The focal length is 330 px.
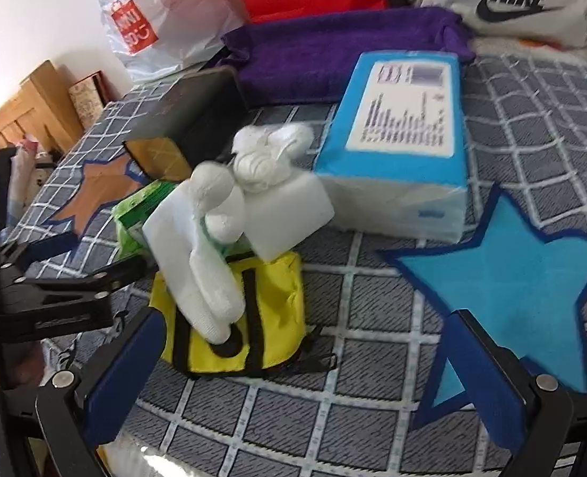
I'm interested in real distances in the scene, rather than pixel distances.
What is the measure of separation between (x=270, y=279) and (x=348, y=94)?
0.478 feet

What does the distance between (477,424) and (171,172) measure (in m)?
0.318

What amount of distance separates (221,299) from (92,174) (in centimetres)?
35.5

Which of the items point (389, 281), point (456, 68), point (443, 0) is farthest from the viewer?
point (443, 0)

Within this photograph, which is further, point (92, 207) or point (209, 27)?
point (209, 27)

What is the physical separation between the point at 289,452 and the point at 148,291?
16.0 cm

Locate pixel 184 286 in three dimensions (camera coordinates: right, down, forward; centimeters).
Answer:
(-6.3, 2.8, 18.1)

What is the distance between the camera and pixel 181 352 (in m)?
0.182

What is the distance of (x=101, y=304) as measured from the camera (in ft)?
0.531

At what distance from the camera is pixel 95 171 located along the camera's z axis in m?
0.385

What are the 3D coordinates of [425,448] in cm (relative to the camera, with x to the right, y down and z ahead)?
(6.4, 10.6, 12.9)

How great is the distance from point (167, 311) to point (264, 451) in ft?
0.340

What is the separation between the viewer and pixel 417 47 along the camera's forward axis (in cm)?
34.2

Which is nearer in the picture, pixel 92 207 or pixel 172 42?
pixel 92 207

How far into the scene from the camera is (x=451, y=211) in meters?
0.170

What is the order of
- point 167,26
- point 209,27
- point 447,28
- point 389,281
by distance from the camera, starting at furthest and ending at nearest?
point 209,27 > point 167,26 > point 447,28 > point 389,281

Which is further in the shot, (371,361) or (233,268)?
(233,268)

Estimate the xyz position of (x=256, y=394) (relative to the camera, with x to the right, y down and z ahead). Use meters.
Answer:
(-0.022, 0.091, 0.175)

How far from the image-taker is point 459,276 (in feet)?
0.581

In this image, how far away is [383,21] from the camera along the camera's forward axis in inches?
14.98

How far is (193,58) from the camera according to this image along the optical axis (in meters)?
0.472

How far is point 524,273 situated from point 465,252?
4.1 cm

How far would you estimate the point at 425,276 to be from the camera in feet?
0.605
